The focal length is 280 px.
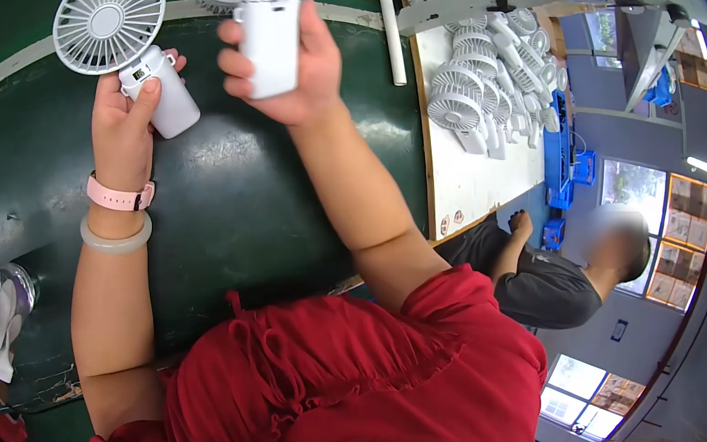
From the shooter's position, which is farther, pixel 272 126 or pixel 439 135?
pixel 439 135

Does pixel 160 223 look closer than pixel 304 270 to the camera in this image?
Yes

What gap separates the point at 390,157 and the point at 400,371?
1.066ft

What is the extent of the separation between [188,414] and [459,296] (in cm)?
24.7

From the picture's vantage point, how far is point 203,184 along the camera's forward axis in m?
0.272

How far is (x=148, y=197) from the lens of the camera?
20.7 cm

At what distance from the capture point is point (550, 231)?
302.8 cm

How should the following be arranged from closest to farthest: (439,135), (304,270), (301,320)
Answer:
(301,320) → (304,270) → (439,135)

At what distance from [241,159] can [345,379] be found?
249 mm

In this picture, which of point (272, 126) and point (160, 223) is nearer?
point (160, 223)

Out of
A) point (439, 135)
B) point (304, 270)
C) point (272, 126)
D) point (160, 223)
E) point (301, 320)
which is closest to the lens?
point (301, 320)

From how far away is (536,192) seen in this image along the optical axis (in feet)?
9.039

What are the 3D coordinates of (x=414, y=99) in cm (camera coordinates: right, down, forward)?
(10.5, -20.6, 44.1)

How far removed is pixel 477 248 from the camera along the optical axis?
82.7 centimetres

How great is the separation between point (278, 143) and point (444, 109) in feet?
0.837

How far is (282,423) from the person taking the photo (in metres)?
0.155

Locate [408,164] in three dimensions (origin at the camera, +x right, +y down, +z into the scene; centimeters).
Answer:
(9.1, -9.5, 45.9)

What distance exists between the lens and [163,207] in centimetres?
24.9

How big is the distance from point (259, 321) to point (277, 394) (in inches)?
2.79

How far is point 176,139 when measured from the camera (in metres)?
0.252

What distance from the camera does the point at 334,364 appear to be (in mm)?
194

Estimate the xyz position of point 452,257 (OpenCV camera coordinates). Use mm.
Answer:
(305, 108, 823)

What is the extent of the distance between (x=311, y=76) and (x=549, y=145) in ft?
3.344
